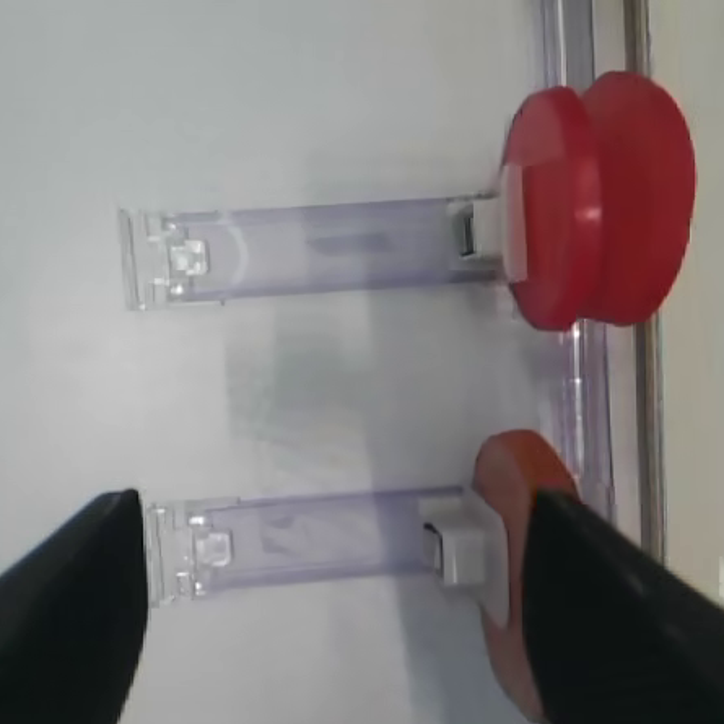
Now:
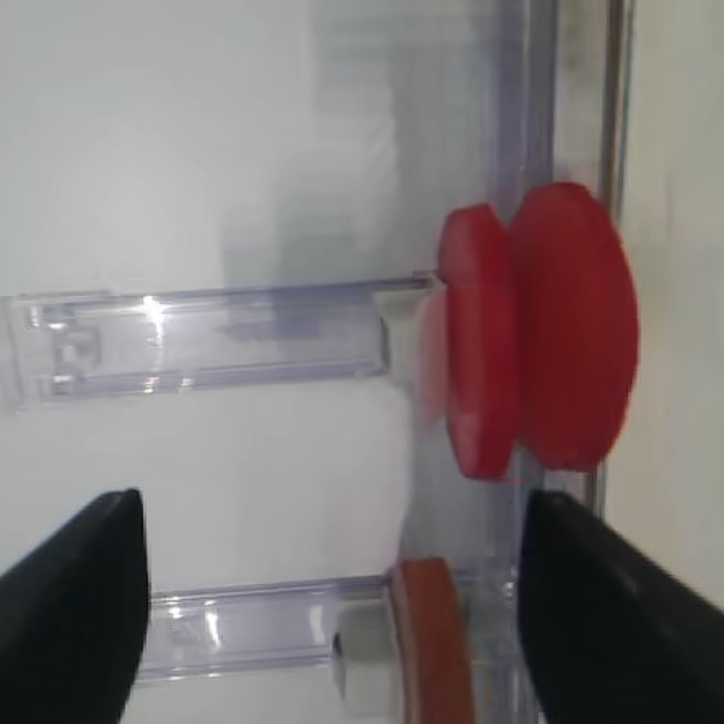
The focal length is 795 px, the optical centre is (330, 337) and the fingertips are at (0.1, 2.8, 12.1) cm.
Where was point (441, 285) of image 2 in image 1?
[517, 167]
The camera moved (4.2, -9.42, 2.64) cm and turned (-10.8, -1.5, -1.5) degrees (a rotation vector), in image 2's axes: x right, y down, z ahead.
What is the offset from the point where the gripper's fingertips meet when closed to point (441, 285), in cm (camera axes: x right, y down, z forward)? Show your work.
Same point in image 1: (517, 167)
Lens distortion: small
With the camera's turn undone = (517, 167) rotated by (10.8, 1.5, 1.5) degrees = (558, 6)
Shift in y = 6 - 285 = -279 px
Pixels from centre = 6 - 337 = -331 px
Depth = (focal length * move down - pixels from centre * move ahead) / shift = (795 * (-9.42) - (-331) * 2.64) / (-279) = (-7488.9 - (-873.84)) / (-279) = -6615.06 / (-279) = 23.7 cm
Right of the camera = (x - centre x) * depth / focal length = (441 - 330) * 23.7 / 795 = 3.3 cm
Down from the camera = (y - centre y) * depth / focal length = (285 - 337) * 23.7 / 795 = -1.6 cm
From the fingertips = (right, down, depth) - fingertips = (3.3, -1.6, 23.7) - (0.1, 2.8, 12.1) = (3.2, -4.4, 11.6) cm
Would closing now pinch that exact spot? no
